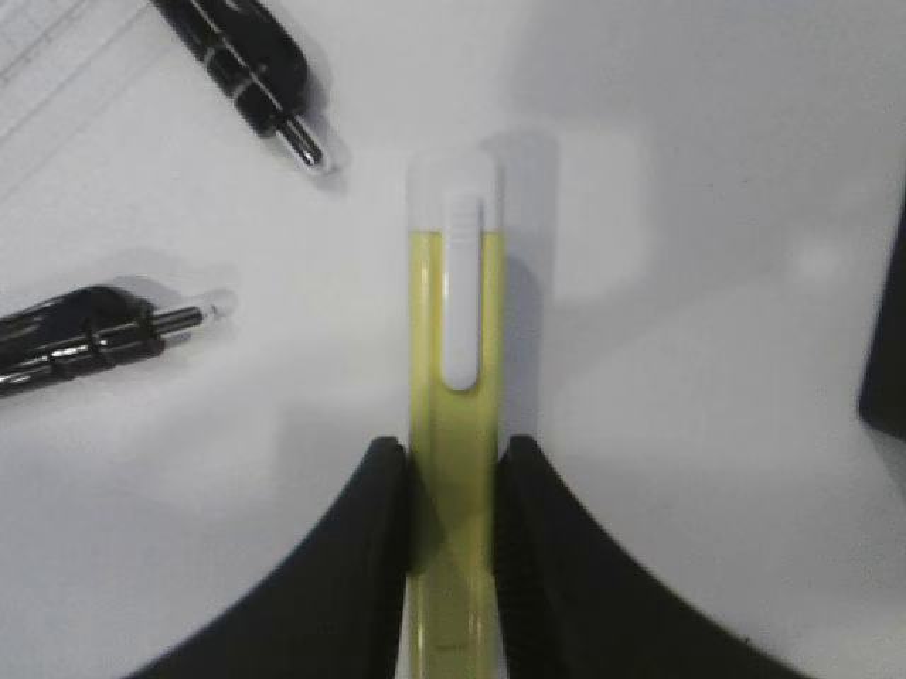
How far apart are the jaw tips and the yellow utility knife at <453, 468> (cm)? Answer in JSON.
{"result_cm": 1.1}
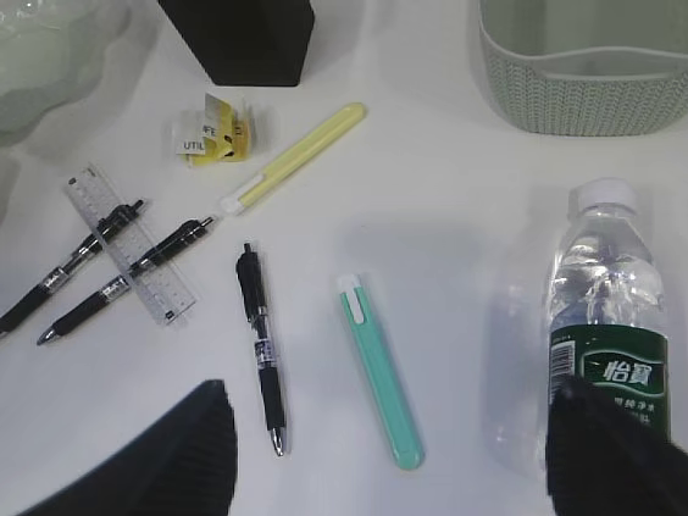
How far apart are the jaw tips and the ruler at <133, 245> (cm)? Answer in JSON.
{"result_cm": 37.6}
